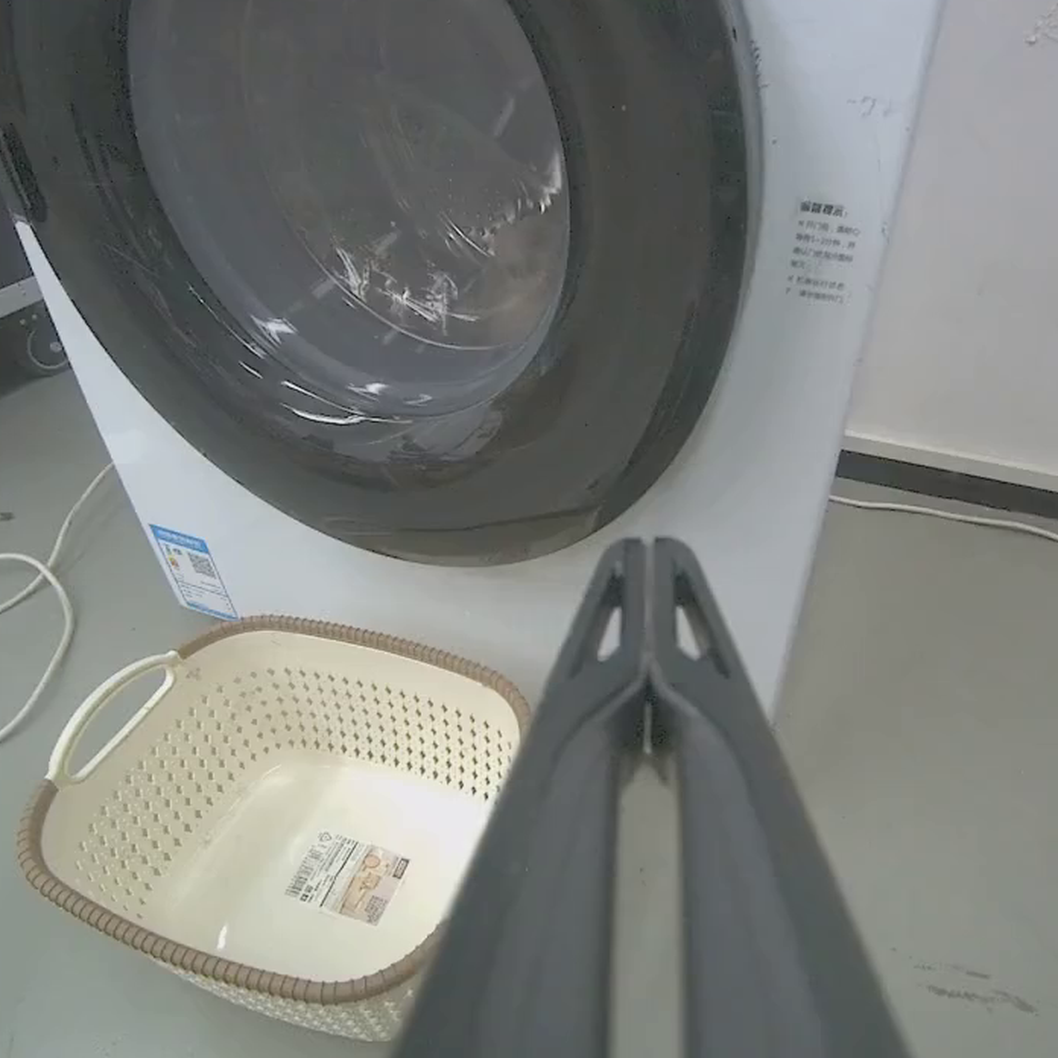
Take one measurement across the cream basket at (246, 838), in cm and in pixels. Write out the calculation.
Actual size ≈ 25.4 cm
Opposite edges: (188, 977), (336, 625)
Size in the image = √((336 − 188)² + (977 − 625)²) = 382 px
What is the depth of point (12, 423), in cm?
112.7
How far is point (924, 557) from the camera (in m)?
0.92
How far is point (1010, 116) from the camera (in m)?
0.74
